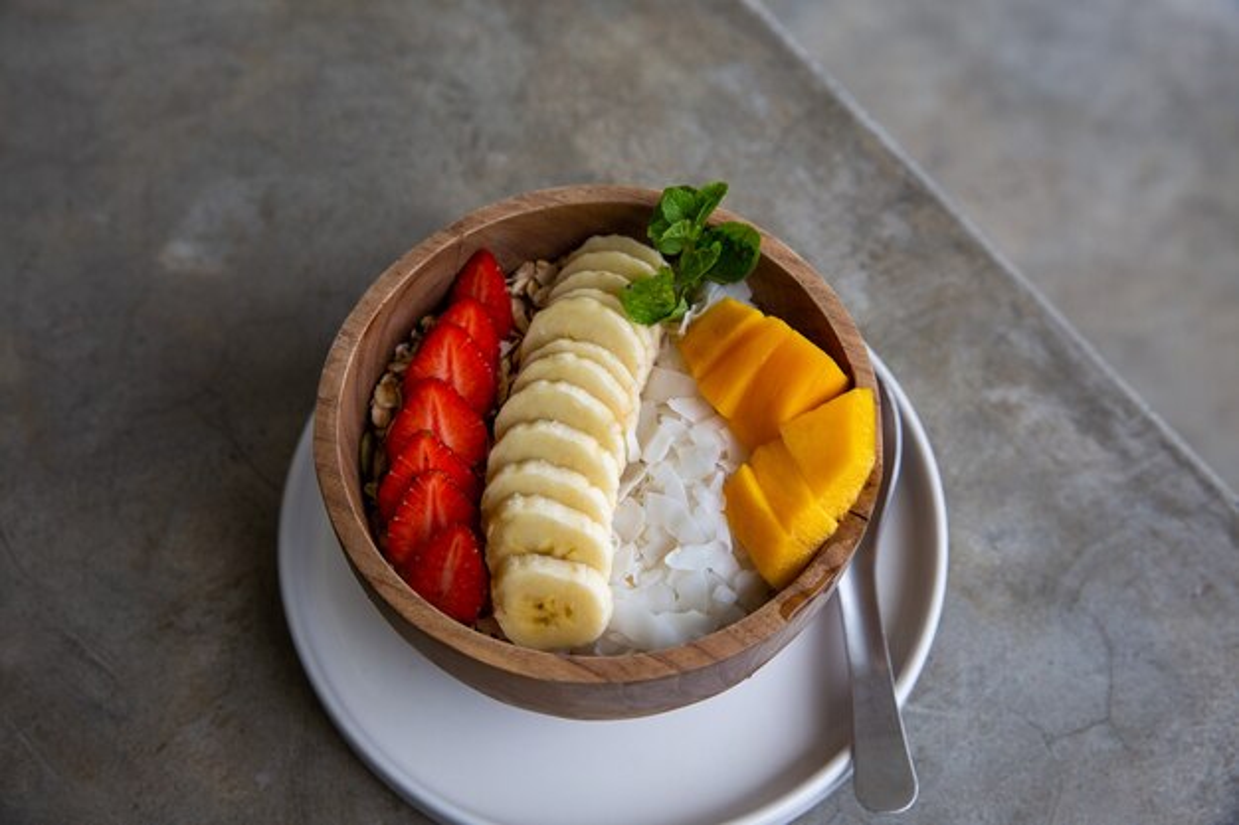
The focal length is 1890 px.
the wooden bowl at x=481, y=649 width, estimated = 14 cm.
the sliced mango at x=836, y=448 width, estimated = 3 cm.
the mint sprig at x=689, y=254 width, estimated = 3 cm.
the smoothie bowl at x=596, y=456 width, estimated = 15 cm.
the smoothie bowl at x=596, y=456 depth estimate = 50 cm.
true length of the banana slice at x=559, y=452 = 3 cm.
